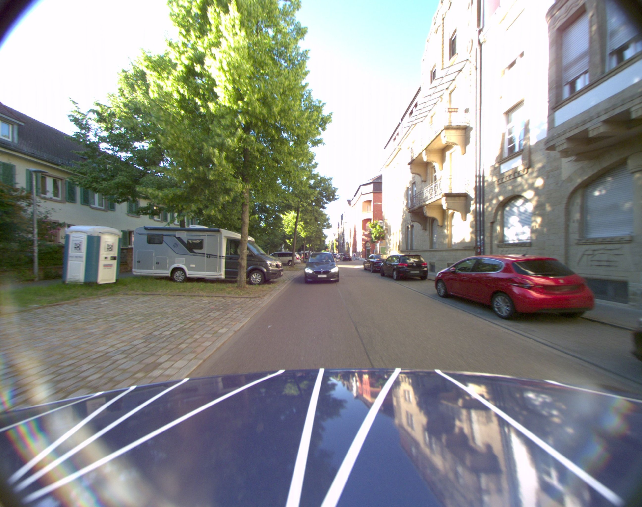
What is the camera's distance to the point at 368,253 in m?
44.7

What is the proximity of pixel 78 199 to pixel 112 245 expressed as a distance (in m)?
10.6

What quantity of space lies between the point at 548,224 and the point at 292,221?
29288mm

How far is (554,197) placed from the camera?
7.22m

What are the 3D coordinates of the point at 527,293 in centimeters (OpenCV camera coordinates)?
(432, 79, 474)

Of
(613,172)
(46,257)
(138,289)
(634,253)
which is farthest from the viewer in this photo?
(46,257)

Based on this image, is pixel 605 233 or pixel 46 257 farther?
pixel 46 257

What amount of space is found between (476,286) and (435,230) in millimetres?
10460

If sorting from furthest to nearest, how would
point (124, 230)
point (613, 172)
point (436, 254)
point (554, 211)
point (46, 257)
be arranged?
point (124, 230) > point (436, 254) > point (46, 257) > point (554, 211) > point (613, 172)

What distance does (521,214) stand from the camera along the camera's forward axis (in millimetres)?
9122

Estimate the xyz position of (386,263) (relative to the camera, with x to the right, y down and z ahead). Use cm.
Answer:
(405, 46, 1432)

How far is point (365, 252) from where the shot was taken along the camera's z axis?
44275mm

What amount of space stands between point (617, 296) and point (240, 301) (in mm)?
10559

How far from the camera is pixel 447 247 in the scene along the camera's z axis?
13.5m

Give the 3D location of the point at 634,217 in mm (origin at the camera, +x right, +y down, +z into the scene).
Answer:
(7662, -932, 5539)

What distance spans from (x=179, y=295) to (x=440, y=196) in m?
15.0

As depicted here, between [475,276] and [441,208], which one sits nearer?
[475,276]

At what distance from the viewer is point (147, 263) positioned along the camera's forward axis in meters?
10.4

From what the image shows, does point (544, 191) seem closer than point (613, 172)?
No

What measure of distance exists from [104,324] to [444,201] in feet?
45.2

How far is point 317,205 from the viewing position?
19.7 m

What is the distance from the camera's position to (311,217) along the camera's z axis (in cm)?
1980

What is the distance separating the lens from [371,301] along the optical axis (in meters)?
7.72
